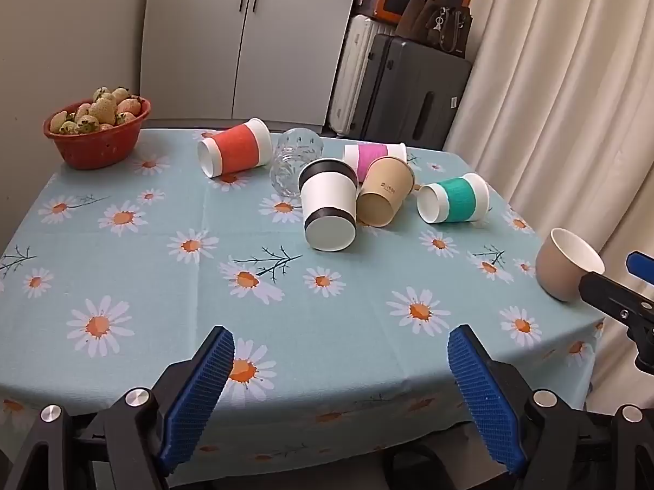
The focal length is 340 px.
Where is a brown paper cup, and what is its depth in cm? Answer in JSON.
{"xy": [385, 199], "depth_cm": 39.7}
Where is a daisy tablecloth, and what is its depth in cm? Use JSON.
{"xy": [190, 292], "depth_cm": 28.1}
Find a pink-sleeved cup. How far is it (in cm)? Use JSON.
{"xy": [373, 156], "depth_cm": 46.8}
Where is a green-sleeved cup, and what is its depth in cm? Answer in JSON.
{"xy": [453, 199], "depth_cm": 43.8}
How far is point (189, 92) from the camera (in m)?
1.419
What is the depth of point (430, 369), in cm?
27.5
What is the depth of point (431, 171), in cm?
62.6
